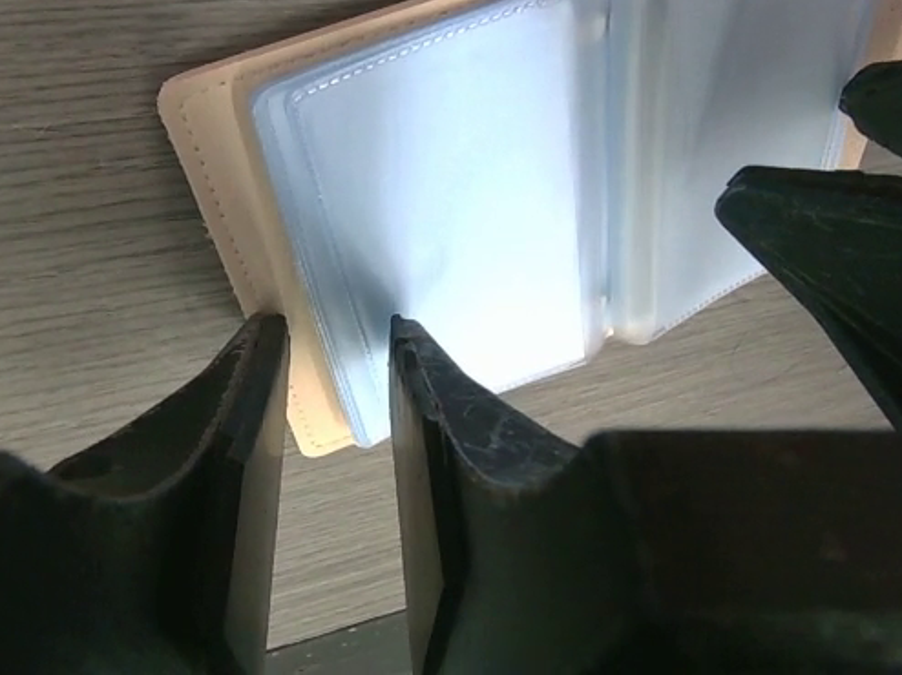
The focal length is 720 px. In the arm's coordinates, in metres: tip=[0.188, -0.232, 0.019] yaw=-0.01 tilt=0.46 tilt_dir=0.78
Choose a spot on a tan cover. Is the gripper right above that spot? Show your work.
Tan cover: at (201, 101)
Going straight down, the gripper lands at: (334, 326)
Offset right in the image ~ -0.023 m
Offset up in the image ~ 0.051 m
Image right, in the arm's axes = (cos(yaw), sin(yaw)) = (cos(-0.01), sin(-0.01)) = (1.000, -0.010)
Image up, in the arm's axes = (-sin(yaw), cos(yaw)) = (0.010, 1.000)
Move = offset right * image right + offset up * image up = -0.023 * (1.000, -0.010) + 0.051 * (0.010, 1.000) = (-0.022, 0.051) m
Target = tip + move = (0.188, -0.232) + (-0.022, 0.051) = (0.166, -0.181) m
Length of the move = sqrt((-0.022)**2 + 0.051**2) = 0.056 m
Lined up (within 0.02 m)? 0.056 >= 0.02, so no
